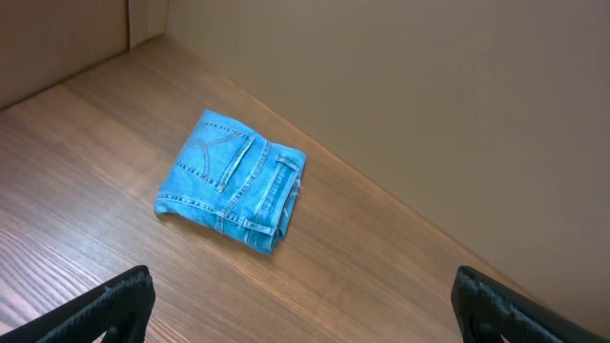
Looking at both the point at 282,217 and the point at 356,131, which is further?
the point at 356,131

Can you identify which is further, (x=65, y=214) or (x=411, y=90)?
(x=411, y=90)

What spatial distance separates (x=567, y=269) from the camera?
2.297 ft

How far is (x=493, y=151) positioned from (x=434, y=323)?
36.8 centimetres

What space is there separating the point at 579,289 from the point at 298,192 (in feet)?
2.31

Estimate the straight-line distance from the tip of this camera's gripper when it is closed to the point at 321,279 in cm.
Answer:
51.8

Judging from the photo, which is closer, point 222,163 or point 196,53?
point 222,163

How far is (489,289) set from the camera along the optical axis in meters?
0.08

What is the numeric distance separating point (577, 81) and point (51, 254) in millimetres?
813

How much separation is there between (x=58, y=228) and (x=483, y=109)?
2.354 ft

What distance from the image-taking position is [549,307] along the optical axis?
80.4 cm

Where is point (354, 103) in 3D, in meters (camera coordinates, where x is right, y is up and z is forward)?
(0.102, 0.147, 0.658)

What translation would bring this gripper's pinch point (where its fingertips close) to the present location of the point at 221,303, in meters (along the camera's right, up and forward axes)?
(-0.133, -0.175, 0.395)

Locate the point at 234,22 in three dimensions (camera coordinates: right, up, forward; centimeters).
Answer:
(-15.1, 31.9, 65.3)

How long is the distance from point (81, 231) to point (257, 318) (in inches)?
11.90

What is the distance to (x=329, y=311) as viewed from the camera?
1.829ft

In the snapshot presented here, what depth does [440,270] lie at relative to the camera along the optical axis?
0.72 meters

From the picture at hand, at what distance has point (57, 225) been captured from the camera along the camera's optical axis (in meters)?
0.45

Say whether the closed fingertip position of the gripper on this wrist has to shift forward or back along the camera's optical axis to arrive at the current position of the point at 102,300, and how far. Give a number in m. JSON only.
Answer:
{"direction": "back", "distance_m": 0.023}

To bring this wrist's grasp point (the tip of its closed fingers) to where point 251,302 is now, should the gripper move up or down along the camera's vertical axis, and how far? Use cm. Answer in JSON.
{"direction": "down", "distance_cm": 18.1}

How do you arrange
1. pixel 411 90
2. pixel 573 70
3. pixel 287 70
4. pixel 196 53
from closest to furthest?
pixel 573 70 → pixel 411 90 → pixel 287 70 → pixel 196 53

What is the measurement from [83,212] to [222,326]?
10.94 inches

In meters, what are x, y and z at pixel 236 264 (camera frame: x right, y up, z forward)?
(-0.119, -0.159, 0.533)

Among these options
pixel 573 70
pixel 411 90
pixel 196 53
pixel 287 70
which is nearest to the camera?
pixel 573 70

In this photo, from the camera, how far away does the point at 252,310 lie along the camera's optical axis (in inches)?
19.86

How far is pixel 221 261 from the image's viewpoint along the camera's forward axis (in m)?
0.53

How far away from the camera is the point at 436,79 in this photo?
1.816 feet
